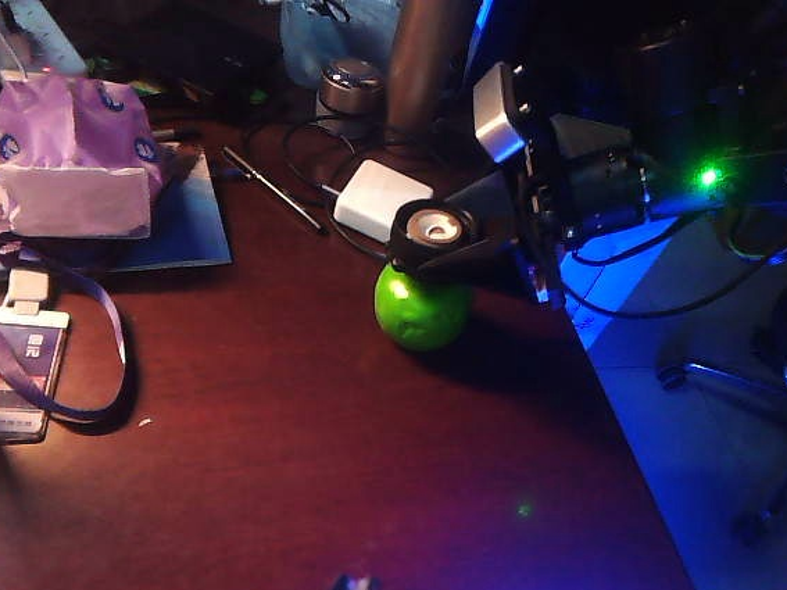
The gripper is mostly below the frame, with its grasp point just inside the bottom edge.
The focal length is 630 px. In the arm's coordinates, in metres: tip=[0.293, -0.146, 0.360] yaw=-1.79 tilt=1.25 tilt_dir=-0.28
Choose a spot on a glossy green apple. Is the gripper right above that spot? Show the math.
Glossy green apple: pixel (422, 310)
Spot straight below the gripper: below the image
Error right in the image ≈ 0.055 m
Error up in the image ≈ 0.310 m
Image right, in the arm's axes = (cos(yaw), sin(yaw)) = (cos(-1.79), sin(-1.79)) = (-0.217, -0.976)
Image up, in the arm's axes = (-sin(yaw), cos(yaw)) = (0.976, -0.217)
Move = error right · image right + error up · image up = 0.055 · (-0.217, -0.976) + 0.310 · (0.976, -0.217) = (0.291, -0.121) m
Goal = tip + move = (0.293, -0.146) + (0.291, -0.121) = (0.584, -0.267) m
Distance to move = √(0.291² + (-0.121)²) = 0.315 m
Lined up (within 0.02 m)? 0.315 ≥ 0.02, so no
